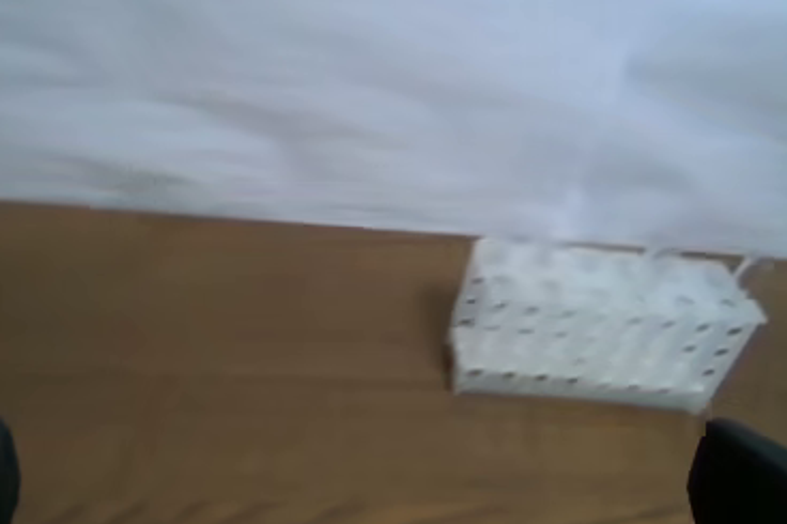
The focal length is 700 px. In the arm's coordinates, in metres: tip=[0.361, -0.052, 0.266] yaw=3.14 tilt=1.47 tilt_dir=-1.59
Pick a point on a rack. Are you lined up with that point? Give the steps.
Rack: at (602, 324)
Where the gripper would land if it went straight down: below the image
Offset right in the image ≈ 0.169 m
Offset up in the image ≈ 0.273 m
Image right, in the arm's axes = (cos(yaw), sin(yaw)) = (cos(3.14), sin(3.14)) = (-1.000, 0.002)
Image up, in the arm's axes = (-sin(yaw), cos(yaw)) = (-0.002, -1.000)
Move = offset right × image right + offset up × image up = 0.169 × (-1.000, 0.002) + 0.273 × (-0.002, -1.000) = (-0.170, -0.273) m
New position = tip + move = (0.361, -0.052) + (-0.170, -0.273) = (0.191, -0.325) m
Length of the move = √((-0.170)² + (-0.273)²) = 0.322 m
Lined up (within 0.02 m)? 0.322 ≥ 0.02, so no
